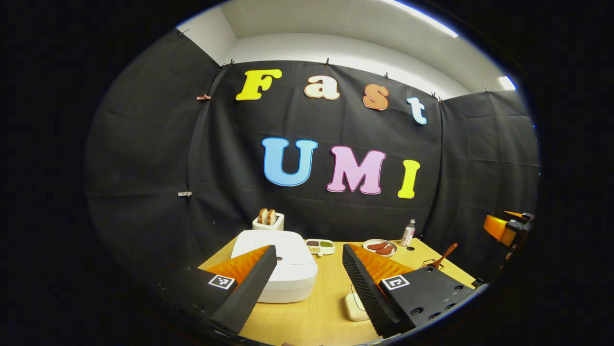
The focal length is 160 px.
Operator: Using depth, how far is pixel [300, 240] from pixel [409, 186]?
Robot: 798 mm
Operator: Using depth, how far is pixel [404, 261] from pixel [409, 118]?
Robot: 1034 mm
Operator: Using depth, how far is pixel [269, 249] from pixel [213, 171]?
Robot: 922 mm
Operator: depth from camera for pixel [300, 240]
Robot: 533 mm
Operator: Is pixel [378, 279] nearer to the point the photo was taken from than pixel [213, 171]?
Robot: yes
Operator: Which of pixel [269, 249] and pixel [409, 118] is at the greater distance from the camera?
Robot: pixel [409, 118]
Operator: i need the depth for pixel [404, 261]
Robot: 532 mm
